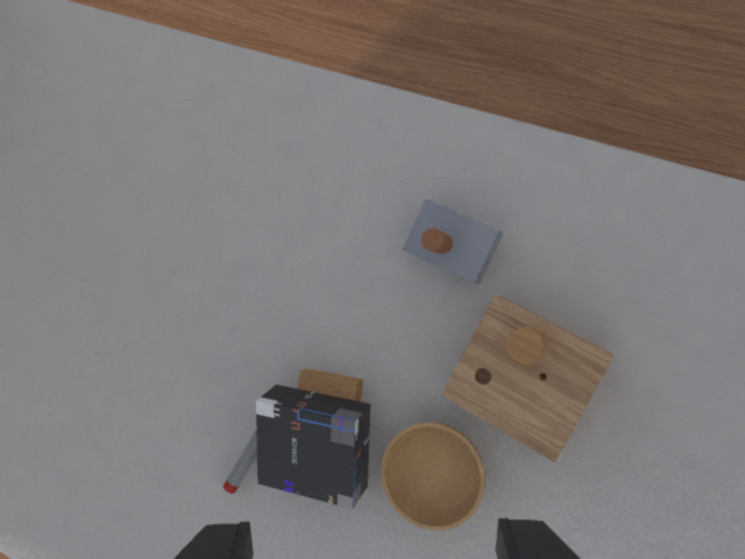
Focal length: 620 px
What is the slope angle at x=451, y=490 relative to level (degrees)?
0°
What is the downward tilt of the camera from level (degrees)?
71°
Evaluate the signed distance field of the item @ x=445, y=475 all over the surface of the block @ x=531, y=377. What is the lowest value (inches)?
1 in
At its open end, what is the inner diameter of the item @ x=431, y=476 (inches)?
3 in
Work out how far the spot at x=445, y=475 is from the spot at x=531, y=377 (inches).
5 in
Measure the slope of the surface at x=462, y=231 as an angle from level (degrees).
0°
